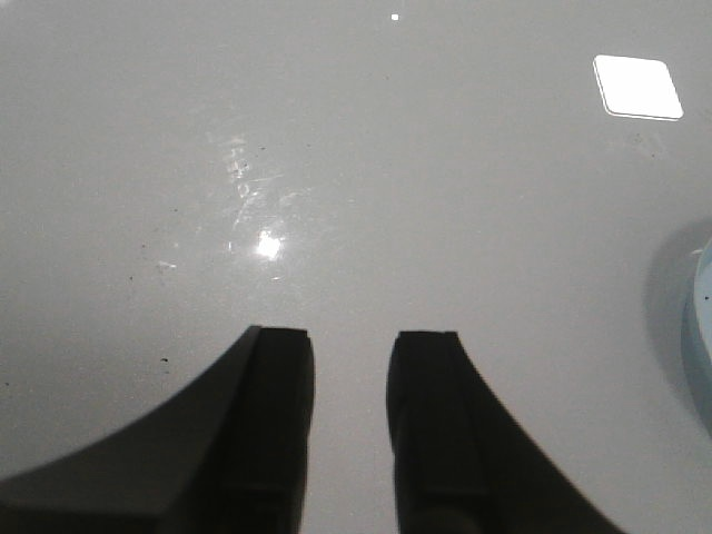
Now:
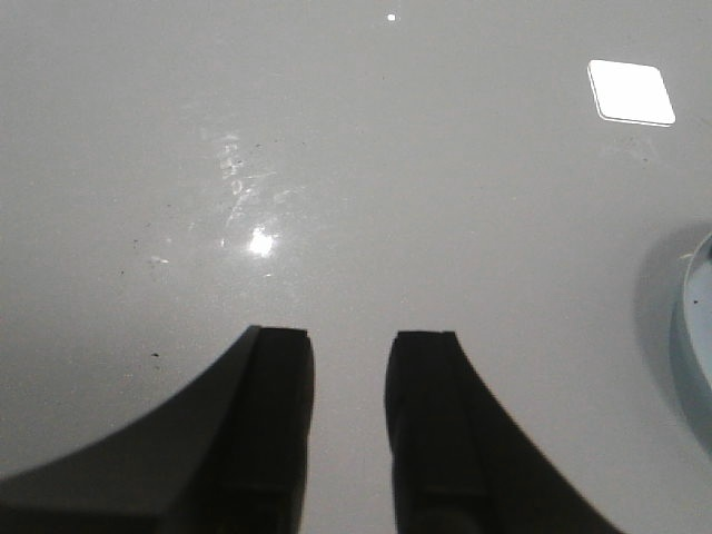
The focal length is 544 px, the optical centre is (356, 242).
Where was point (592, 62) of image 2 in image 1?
[597, 58]
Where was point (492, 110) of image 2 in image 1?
[497, 108]
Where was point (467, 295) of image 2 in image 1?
[476, 295]
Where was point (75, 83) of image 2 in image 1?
[80, 90]
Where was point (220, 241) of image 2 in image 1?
[228, 245]
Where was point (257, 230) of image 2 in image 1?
[264, 233]
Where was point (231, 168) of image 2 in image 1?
[238, 172]
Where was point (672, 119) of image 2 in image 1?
[680, 113]
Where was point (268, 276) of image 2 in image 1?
[276, 279]
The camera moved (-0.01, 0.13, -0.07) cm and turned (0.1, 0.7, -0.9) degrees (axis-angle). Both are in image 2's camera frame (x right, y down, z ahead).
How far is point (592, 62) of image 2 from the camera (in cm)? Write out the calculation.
In image 1: (597, 58)
Lens distortion: small
With the camera's turn undone = (597, 58) rotated by (-0.1, -0.7, 0.9) degrees = (592, 64)
Parallax in y = 64 - 62 = 2 px, too small to triangulate
Estimated depth ≈ 44.7 cm
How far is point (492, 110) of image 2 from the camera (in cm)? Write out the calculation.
In image 1: (497, 108)
Lens distortion: small
With the camera's turn undone = (497, 108) rotated by (-0.1, -0.7, 0.9) degrees = (492, 112)
Parallax in y = 112 - 110 = 2 px, too small to triangulate
Estimated depth ≈ 40.4 cm
